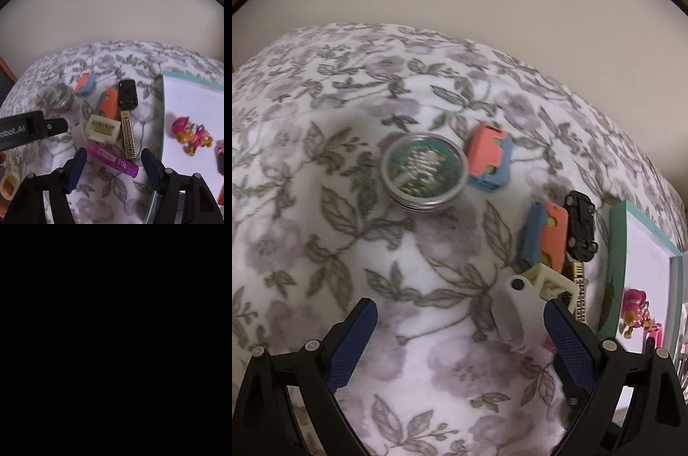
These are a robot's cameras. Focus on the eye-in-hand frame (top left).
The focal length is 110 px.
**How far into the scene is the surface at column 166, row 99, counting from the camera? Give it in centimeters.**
19.4 centimeters

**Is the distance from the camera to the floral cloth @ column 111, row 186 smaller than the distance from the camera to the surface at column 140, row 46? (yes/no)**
yes

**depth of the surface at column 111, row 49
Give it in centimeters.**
35.3 centimeters

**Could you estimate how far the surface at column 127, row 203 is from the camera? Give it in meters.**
0.115 meters

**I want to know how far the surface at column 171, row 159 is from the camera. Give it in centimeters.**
13.5 centimeters

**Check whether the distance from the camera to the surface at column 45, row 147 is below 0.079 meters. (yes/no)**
no

